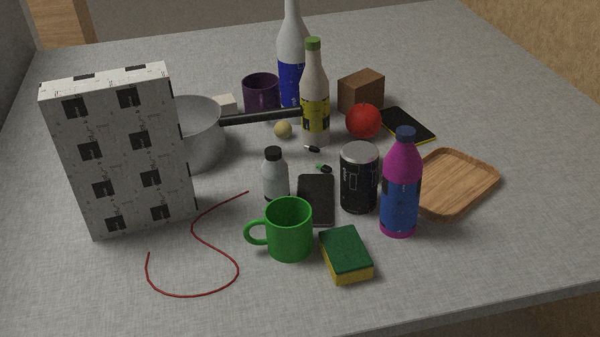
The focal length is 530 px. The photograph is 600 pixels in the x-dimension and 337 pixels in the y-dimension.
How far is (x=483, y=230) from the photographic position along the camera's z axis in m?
0.898

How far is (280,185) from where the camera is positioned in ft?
3.059

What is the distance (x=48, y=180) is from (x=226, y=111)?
0.396 meters

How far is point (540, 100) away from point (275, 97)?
0.612m

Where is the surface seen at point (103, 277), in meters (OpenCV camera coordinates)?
(-0.317, 0.176, 0.854)

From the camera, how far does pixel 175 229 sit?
93.5 centimetres

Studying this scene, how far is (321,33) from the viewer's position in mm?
1597

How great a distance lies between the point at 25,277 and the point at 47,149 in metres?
0.384

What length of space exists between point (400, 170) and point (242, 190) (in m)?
0.337

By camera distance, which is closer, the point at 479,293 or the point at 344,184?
the point at 479,293

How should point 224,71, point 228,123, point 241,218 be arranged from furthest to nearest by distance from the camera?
1. point 224,71
2. point 228,123
3. point 241,218

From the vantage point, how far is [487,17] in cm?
159.8

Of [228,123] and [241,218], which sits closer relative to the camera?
[241,218]

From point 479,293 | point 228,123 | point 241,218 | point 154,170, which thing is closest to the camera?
point 479,293

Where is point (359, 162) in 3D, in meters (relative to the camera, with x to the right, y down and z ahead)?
(0.097, -0.010, 0.868)

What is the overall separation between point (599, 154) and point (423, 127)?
34.6cm

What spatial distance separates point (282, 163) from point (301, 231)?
0.483 ft

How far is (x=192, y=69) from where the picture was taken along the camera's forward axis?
1.442 metres

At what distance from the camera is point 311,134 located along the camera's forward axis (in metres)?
1.094

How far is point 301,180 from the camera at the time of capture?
101.7cm

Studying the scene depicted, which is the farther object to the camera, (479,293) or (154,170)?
(154,170)

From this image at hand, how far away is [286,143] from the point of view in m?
1.134

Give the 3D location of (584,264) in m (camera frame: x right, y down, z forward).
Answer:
(0.444, 0.150, 0.827)
